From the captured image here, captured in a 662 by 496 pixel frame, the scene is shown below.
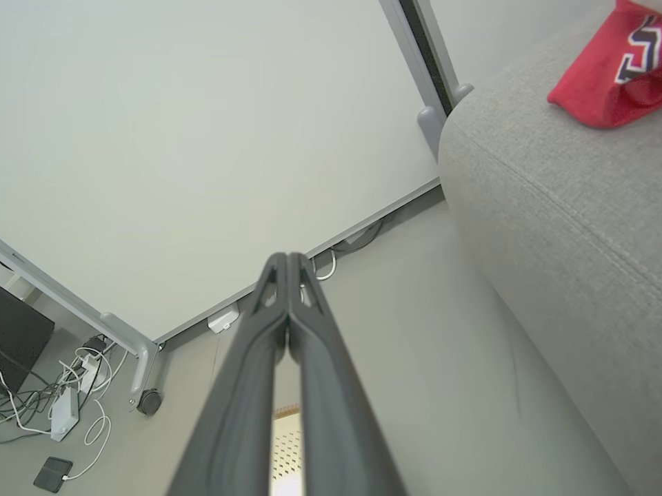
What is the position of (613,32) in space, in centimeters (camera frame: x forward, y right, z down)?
(22.7, 18.4, -14.0)

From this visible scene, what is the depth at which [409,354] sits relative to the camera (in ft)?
2.053

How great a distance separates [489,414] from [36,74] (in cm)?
94.0

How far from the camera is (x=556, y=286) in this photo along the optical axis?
26.6 cm

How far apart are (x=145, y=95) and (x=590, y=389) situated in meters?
0.749

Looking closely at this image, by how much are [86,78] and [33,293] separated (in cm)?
281.7

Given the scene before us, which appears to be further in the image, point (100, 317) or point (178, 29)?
point (100, 317)

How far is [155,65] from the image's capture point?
1.865 feet

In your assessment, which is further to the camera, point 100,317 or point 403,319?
point 100,317

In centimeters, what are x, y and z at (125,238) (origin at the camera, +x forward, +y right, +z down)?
(75.4, -49.3, -2.2)

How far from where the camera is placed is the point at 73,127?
1.955 feet

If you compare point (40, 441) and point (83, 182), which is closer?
point (83, 182)

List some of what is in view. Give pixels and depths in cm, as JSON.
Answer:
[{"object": "seat", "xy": [597, 226], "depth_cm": 23.2}]

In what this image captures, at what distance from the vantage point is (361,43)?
2.025 feet

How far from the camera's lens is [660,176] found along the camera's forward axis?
8.47 inches

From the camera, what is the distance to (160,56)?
56.3 cm

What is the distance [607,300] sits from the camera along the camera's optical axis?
0.221 meters

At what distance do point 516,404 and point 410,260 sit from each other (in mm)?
358
